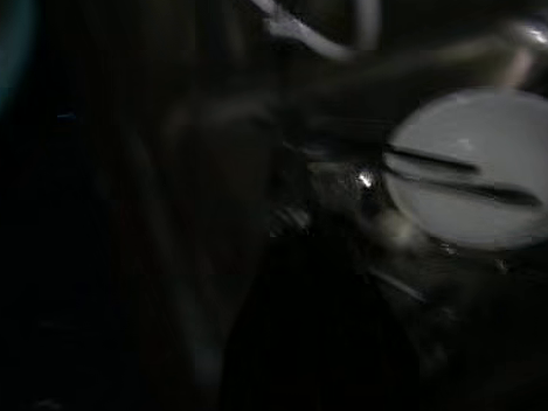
(1) Give an estimate of the distance between pixel column 491, row 48 and pixel column 259, row 55.
A) 13.0 cm
B) 26.8 cm
Solution: B) 26.8 cm
(2) Give an estimate of the distance between pixel column 205, row 102 and pixel column 380, row 196.
A) 17.4 cm
B) 26.3 cm
C) 7.6 cm
D) 11.5 cm
Solution: A) 17.4 cm
(3) Give an estimate of the distance between pixel column 547, row 103 and pixel column 446, row 125.
A) 3.8 cm
B) 8.0 cm
Solution: B) 8.0 cm
